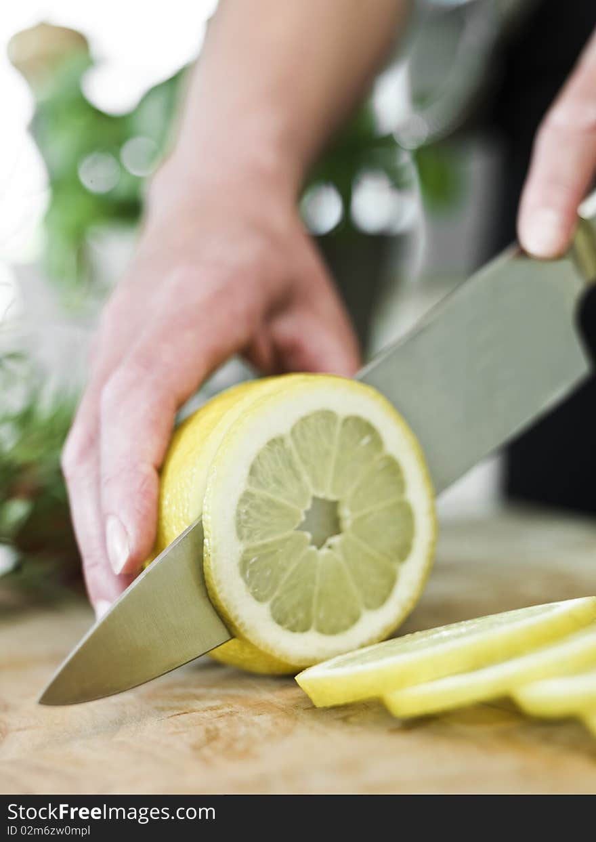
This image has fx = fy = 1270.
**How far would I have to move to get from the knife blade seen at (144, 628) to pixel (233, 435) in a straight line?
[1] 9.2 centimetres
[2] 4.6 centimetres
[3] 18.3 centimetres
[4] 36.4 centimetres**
2

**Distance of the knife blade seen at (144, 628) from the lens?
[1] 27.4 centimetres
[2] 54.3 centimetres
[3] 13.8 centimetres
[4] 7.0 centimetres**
1

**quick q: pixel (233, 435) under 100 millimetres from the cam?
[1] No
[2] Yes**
1

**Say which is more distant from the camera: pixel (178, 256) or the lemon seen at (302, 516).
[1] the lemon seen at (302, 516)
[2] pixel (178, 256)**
2

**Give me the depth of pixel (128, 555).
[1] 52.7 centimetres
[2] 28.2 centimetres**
2

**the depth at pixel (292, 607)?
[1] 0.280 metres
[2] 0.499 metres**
1

